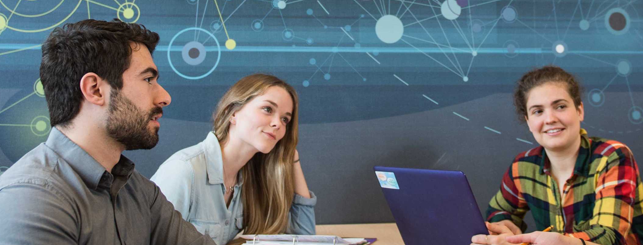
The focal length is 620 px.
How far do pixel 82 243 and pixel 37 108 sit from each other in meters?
1.43

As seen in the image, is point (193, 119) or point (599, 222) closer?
point (599, 222)

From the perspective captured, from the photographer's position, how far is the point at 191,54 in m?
2.55

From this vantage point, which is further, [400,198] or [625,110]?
[625,110]

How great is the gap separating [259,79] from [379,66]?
22.8 inches

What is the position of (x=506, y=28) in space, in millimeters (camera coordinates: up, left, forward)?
(413, -815, 2752)

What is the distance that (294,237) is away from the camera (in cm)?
191

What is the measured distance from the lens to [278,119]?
7.36ft

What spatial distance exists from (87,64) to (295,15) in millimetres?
1342

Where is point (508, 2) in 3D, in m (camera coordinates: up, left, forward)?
(0.53, -0.82, 2.76)

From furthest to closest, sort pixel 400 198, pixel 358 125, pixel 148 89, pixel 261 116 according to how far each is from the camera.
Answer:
pixel 358 125
pixel 261 116
pixel 400 198
pixel 148 89

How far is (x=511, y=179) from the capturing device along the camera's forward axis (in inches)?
92.7

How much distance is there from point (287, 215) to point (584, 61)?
153 centimetres

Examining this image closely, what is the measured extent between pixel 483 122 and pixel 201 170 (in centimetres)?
130

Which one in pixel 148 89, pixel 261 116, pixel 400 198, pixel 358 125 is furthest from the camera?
pixel 358 125

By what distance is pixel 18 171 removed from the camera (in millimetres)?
1184

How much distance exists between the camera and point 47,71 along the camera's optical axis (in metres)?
1.40

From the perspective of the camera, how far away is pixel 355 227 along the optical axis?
8.11 ft

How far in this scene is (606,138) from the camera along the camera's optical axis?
2798 millimetres

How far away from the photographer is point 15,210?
1058mm

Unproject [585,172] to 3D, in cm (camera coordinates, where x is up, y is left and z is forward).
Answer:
(-17, -91, 213)

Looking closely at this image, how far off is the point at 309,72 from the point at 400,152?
519mm

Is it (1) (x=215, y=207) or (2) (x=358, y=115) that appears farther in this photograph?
(2) (x=358, y=115)
